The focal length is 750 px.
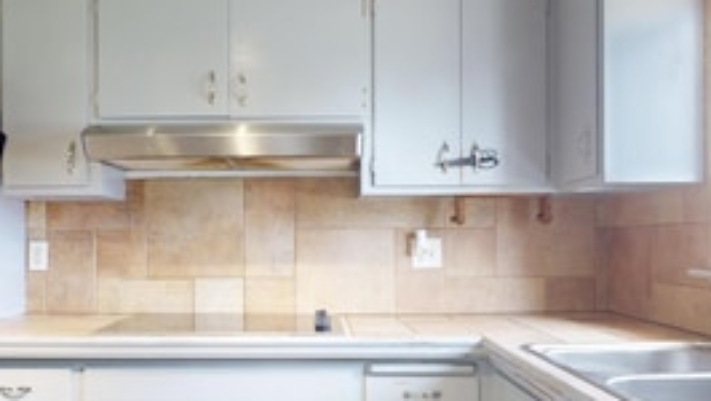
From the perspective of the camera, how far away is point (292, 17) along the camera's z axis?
2604 millimetres

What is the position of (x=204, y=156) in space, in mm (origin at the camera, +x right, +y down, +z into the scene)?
(-499, -139, 2427)

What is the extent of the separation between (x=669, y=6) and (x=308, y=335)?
4.82 ft

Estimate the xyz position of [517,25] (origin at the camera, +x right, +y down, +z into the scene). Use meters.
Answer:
(0.55, -0.60, 2.66)

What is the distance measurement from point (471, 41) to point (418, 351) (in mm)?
1098

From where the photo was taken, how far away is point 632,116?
2.30m

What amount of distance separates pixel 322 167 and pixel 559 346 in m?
1.08

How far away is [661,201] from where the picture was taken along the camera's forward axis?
257 cm

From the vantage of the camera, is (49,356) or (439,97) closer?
(49,356)

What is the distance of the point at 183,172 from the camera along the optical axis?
283 cm

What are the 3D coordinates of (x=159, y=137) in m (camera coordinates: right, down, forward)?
(-0.63, -0.20, 2.38)

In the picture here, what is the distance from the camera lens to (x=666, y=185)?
7.71ft

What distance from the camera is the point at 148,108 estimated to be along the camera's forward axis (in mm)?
2555

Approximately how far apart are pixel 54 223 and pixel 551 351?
193cm

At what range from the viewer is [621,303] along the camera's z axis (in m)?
2.84

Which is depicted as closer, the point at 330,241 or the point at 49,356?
the point at 49,356

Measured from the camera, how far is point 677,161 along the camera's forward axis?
2305 millimetres

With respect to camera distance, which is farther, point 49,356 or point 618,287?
point 618,287

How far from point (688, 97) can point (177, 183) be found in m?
1.80

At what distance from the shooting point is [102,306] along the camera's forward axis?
9.32ft

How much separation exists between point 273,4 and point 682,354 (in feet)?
5.54
